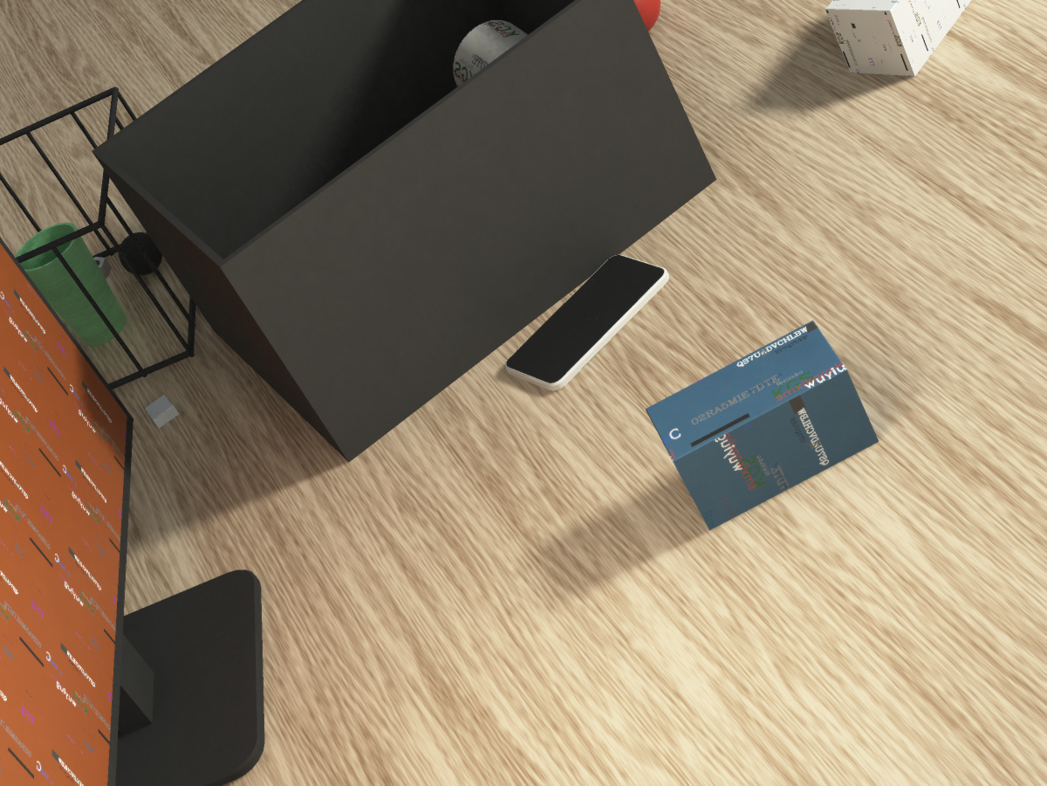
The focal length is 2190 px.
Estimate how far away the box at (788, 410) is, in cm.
152.7
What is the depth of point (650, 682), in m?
1.487
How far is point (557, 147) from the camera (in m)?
1.790
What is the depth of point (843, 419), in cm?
154.4
